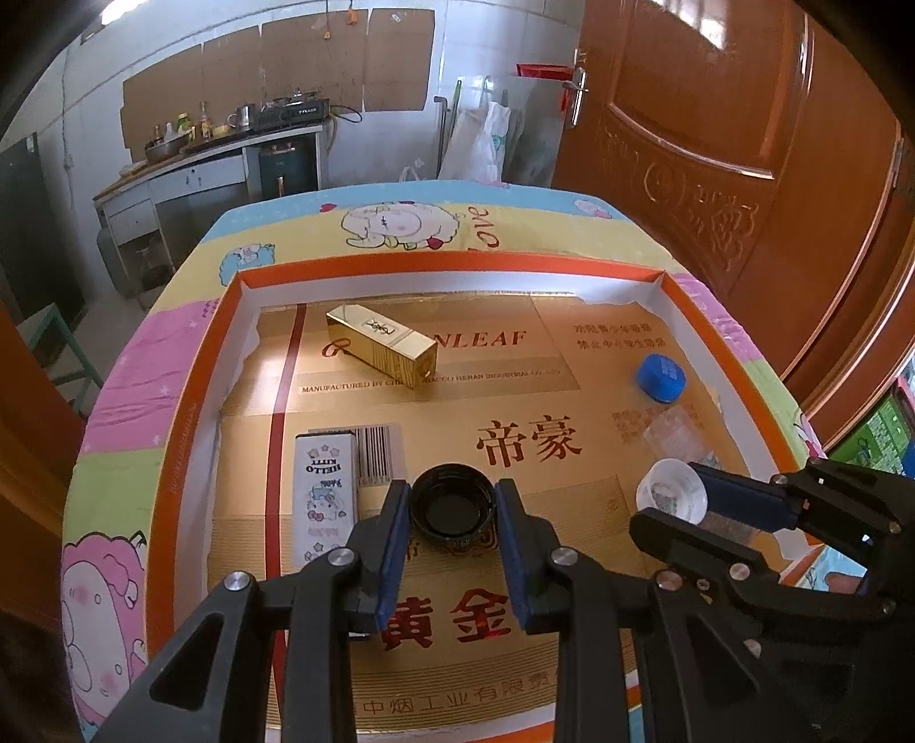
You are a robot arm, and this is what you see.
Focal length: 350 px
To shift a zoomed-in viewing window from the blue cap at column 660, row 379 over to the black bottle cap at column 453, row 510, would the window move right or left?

Left

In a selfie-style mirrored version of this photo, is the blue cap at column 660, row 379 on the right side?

No

